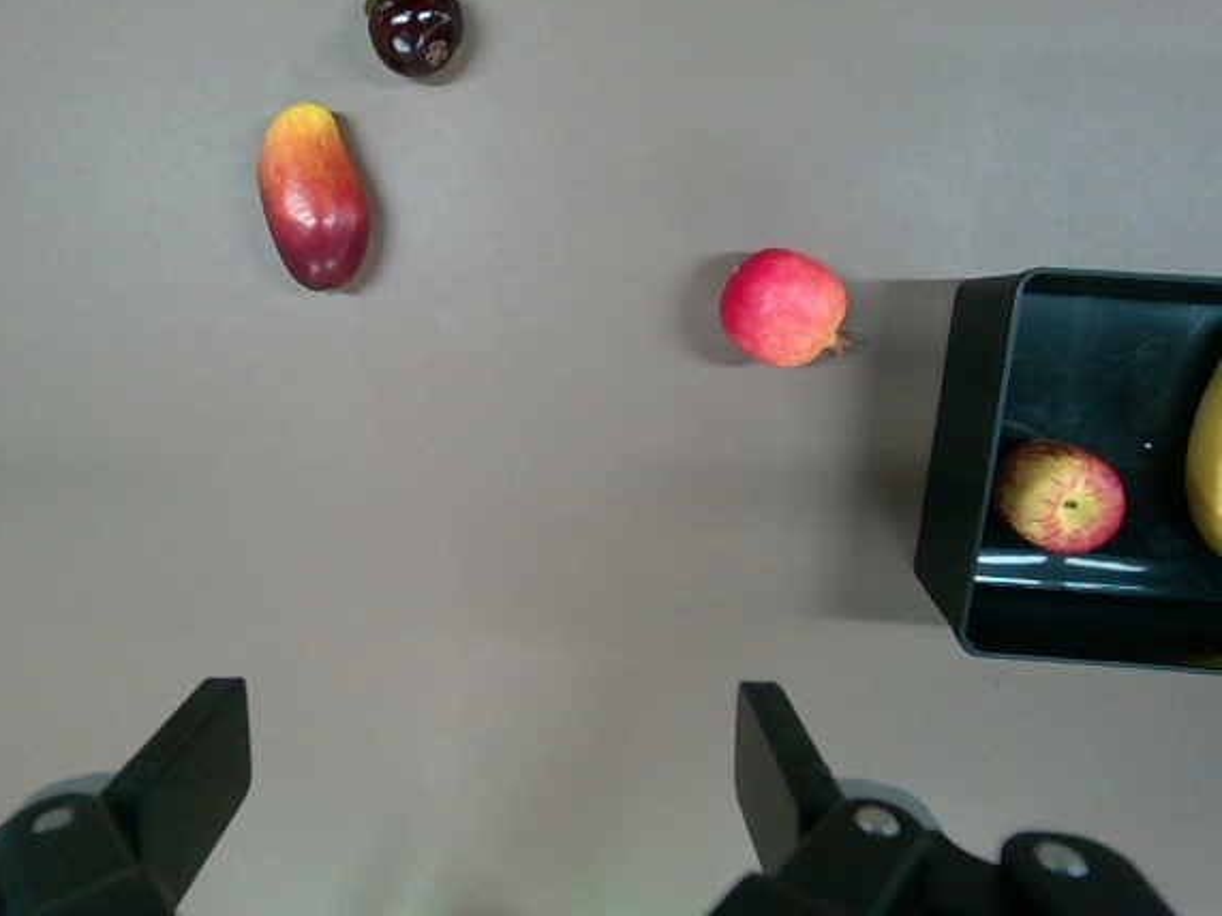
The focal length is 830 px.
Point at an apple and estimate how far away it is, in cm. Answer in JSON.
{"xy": [1062, 497], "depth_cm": 52.3}
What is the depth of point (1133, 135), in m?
0.547
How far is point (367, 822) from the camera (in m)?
0.676
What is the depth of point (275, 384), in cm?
61.0
